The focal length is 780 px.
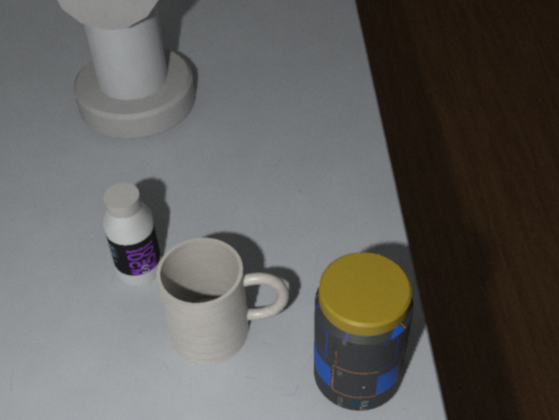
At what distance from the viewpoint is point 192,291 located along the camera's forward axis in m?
0.700

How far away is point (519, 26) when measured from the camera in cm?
244.1

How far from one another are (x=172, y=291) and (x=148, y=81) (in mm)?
276

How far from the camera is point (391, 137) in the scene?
2112mm

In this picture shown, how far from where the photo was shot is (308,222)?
777mm

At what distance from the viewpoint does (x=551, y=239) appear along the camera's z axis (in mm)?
1859

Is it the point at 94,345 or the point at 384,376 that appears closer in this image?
the point at 384,376

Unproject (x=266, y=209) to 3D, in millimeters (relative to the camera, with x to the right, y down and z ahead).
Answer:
(-14, -1, 791)

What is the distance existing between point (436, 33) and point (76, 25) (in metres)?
1.626

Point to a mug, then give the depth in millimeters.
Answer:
[205,282], 696 millimeters

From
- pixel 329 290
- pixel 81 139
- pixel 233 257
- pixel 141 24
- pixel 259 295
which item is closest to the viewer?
pixel 329 290

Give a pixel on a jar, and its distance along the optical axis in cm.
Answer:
(361,330), 55.3 cm

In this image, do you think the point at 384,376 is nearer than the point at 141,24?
Yes

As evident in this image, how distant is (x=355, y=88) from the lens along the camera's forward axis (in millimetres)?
916

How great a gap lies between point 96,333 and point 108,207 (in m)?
0.117

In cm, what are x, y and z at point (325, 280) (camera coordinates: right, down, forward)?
(3.4, 5.2, 57.5)

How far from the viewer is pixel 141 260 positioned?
706mm

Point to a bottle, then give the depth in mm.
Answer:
(130,235), 679 mm

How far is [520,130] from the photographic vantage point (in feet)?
6.955

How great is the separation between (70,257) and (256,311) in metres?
0.202
